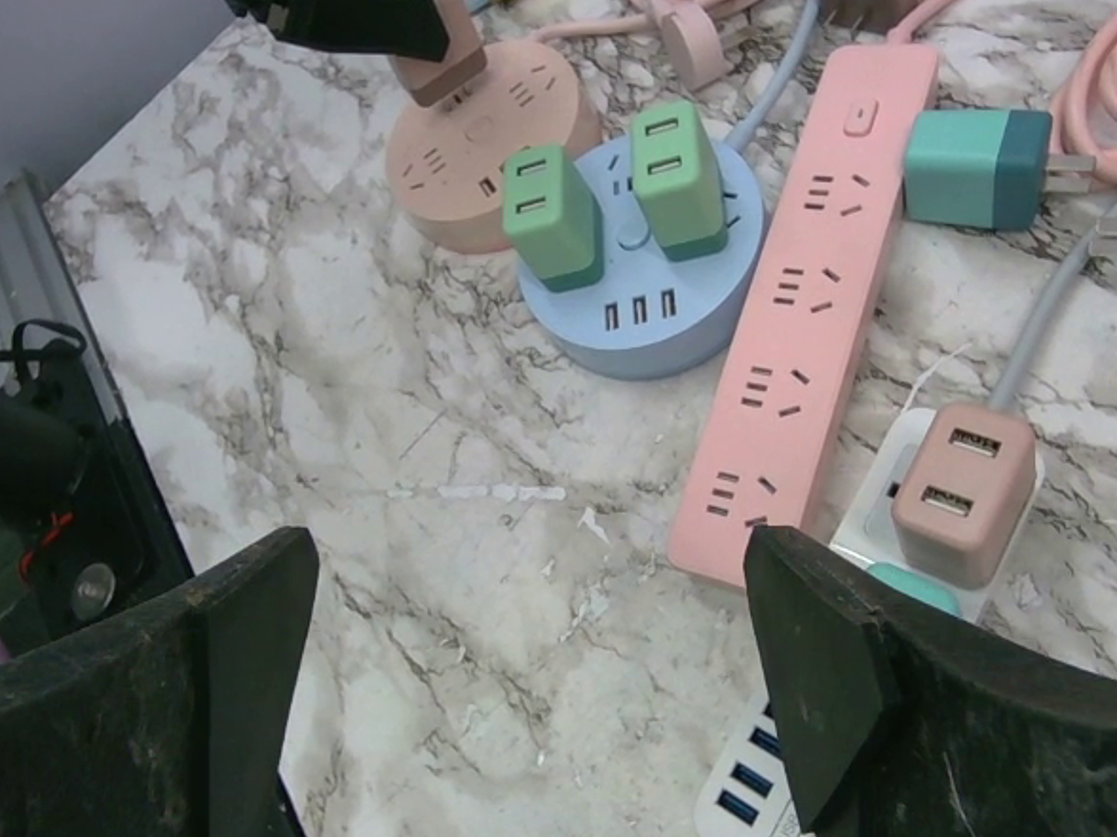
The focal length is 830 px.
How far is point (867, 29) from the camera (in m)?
0.368
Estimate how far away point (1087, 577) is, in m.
0.264
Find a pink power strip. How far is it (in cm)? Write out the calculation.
Pixel: (768, 439)
Edges: (751, 290), (864, 327)
Apparent span = sqrt((864 - 751)^2 + (327 - 290)^2) = 119 px
True span ≈ 4.5 cm
Depth = focal length * true span / apparent span = 830 * 4.5 / 119 = 31.4 cm
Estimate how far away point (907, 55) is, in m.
0.327
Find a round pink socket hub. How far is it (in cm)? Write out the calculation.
Pixel: (521, 107)
Edges: (414, 226), (561, 57)
Apparent span = sqrt((561 - 414)^2 + (226 - 57)^2) = 224 px
True span ≈ 10.9 cm
Depth = focal length * true span / apparent span = 830 * 10.9 / 224 = 40.4 cm
